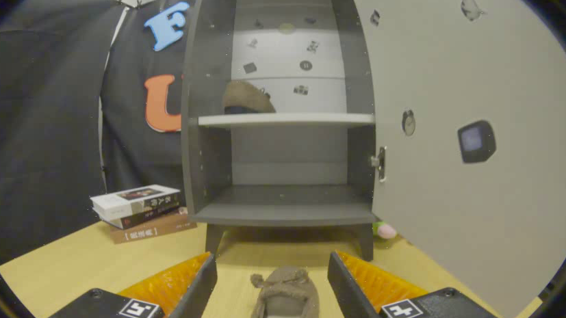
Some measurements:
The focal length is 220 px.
Is the spot at pixel (x=326, y=213) nearer than 60 cm to the camera or not? Yes.
Determine whether the spot at pixel (x=406, y=43) is positioned farther from the camera than the spot at pixel (x=230, y=35). No.
Tell me the distance between the spot at pixel (x=178, y=191) and the spot at pixel (x=299, y=172). Roughly 38.2 cm in a straight line.
Taking depth into account, what's the distance between the spot at pixel (x=309, y=188) and the spot at pixel (x=261, y=254)? I'd say 24.1 cm.
Along the viewing direction, how far away is the spot at pixel (x=178, y=191)? Somewhere near 63.6 cm.
